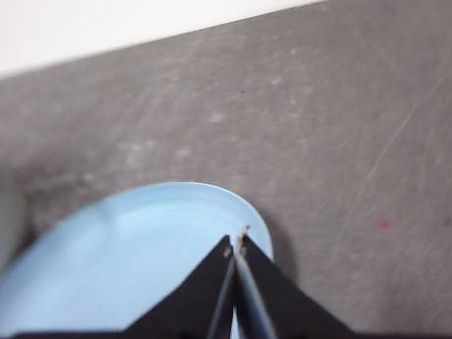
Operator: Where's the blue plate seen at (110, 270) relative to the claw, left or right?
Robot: left
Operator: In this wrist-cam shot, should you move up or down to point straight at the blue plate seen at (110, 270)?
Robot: down
